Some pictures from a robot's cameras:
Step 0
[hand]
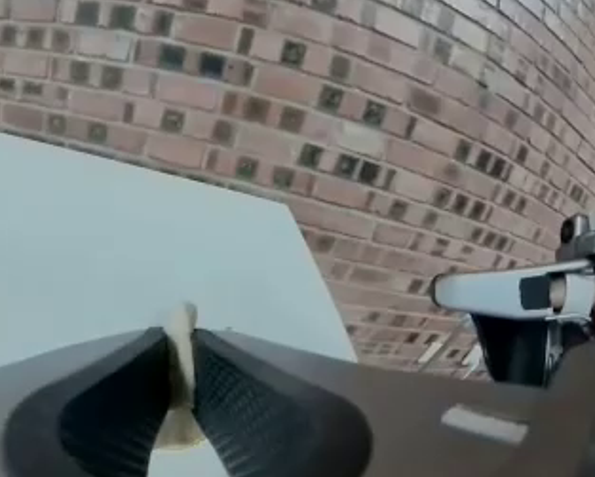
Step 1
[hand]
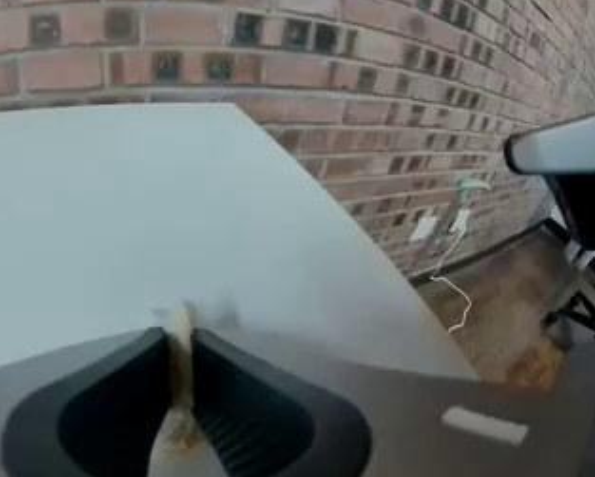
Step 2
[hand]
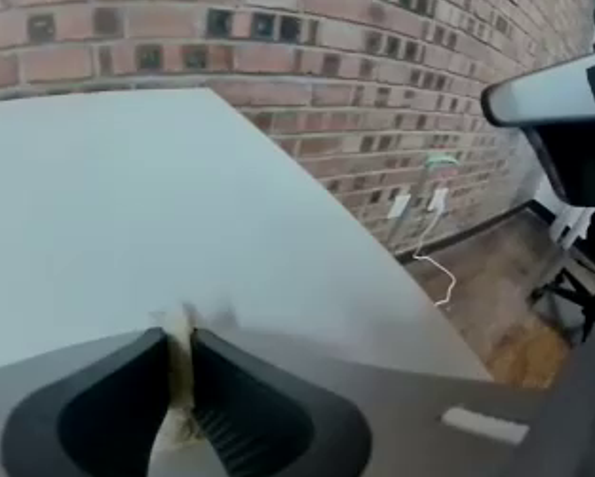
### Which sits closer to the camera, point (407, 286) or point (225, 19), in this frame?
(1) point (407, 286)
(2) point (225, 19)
(1)

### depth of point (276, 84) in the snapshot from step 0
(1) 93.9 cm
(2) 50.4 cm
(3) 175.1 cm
(2)

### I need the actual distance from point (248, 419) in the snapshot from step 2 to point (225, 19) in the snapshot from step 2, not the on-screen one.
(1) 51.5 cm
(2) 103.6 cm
(1)

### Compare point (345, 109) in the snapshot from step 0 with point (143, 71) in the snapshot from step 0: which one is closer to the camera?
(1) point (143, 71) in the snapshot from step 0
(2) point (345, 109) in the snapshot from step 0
(1)

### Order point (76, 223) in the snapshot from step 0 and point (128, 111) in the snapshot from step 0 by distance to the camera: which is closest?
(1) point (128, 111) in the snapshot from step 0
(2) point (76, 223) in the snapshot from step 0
(2)

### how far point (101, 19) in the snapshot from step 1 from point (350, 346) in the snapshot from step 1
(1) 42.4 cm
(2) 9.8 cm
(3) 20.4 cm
(1)

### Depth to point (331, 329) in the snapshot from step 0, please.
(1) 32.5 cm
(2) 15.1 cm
(1)

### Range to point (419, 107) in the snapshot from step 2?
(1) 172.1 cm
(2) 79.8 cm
(2)

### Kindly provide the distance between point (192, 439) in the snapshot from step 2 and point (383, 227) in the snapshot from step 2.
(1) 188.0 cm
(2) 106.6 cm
(2)

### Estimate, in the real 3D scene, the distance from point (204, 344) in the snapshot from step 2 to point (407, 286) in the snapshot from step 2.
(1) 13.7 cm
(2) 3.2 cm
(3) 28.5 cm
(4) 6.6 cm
(1)

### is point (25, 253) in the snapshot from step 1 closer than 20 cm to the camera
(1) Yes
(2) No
(1)

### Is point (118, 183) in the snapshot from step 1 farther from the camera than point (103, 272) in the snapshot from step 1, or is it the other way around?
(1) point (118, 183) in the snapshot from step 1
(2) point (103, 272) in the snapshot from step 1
(1)

